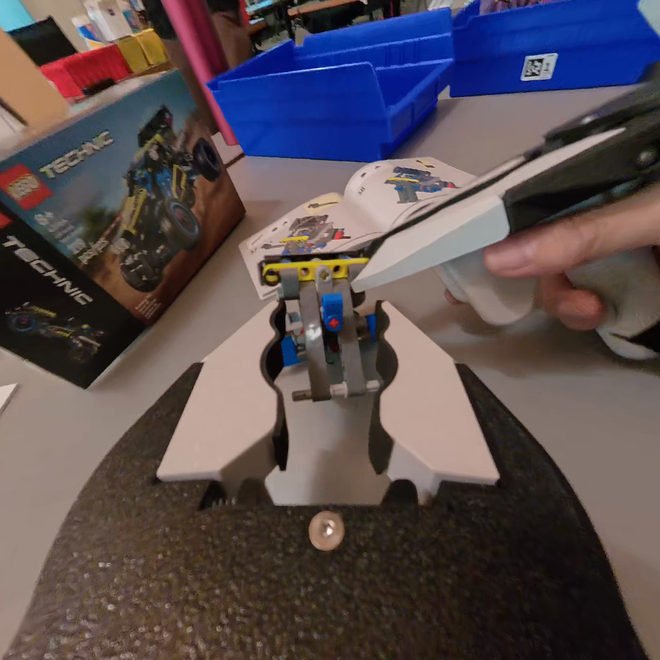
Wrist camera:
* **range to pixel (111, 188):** 22.1 cm.
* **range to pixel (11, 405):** 24.6 cm.
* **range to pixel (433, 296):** 22.3 cm.
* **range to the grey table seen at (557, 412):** 15.5 cm.
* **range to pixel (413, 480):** 6.6 cm.
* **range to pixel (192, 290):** 29.4 cm.
